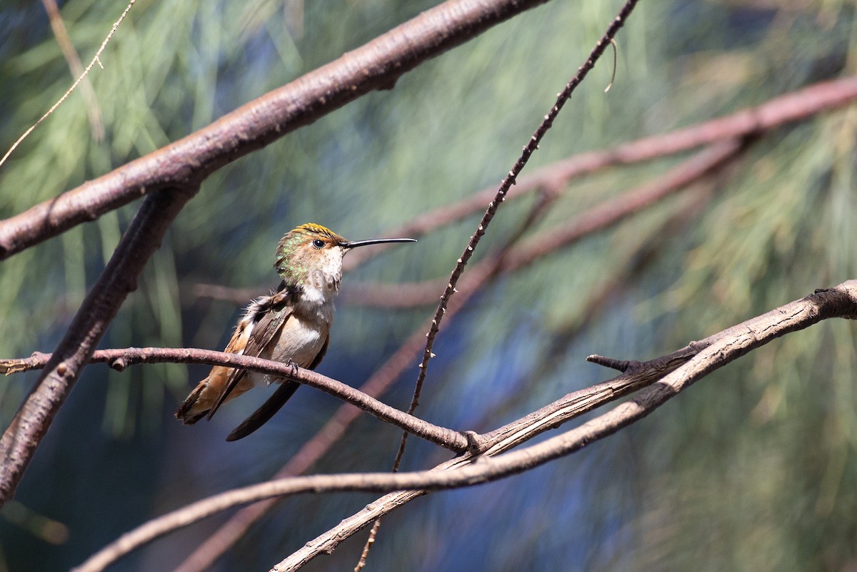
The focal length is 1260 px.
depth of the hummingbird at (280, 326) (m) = 0.32
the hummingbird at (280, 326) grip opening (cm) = 2
